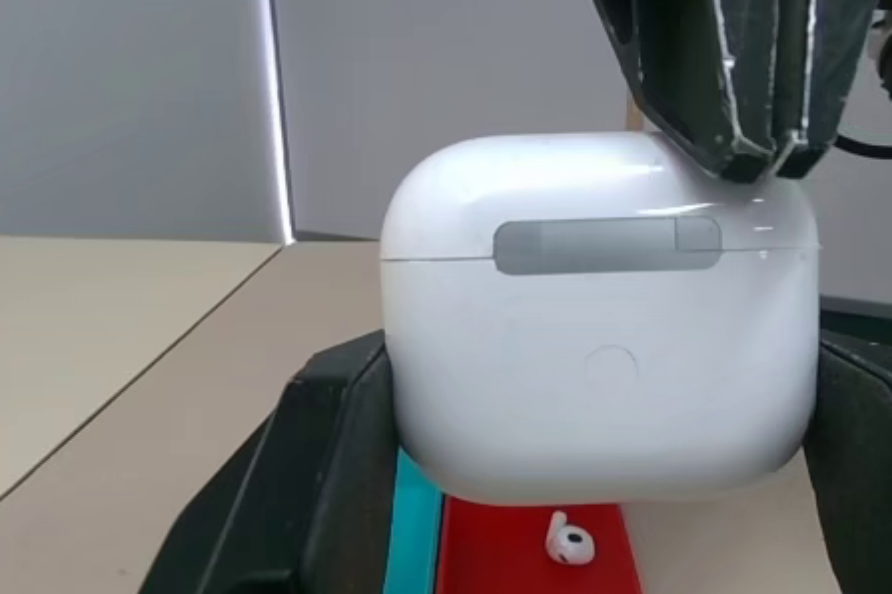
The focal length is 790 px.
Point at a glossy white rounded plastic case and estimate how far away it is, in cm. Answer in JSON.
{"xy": [603, 307], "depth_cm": 8.6}
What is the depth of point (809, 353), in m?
0.09
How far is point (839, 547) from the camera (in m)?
0.09
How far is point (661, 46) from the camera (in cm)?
8.5
